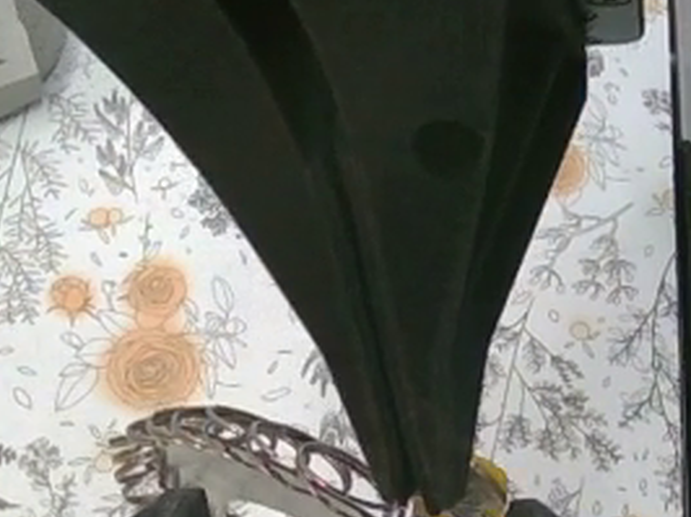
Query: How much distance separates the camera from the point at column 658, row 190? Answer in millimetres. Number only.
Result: 513
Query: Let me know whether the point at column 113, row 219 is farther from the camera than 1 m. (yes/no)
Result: No
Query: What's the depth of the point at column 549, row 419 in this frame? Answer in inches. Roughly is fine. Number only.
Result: 17
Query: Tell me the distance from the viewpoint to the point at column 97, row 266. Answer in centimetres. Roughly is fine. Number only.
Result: 48
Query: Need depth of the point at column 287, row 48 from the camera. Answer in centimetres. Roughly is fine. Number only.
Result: 12
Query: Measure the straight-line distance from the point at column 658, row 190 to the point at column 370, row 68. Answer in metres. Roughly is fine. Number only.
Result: 0.43
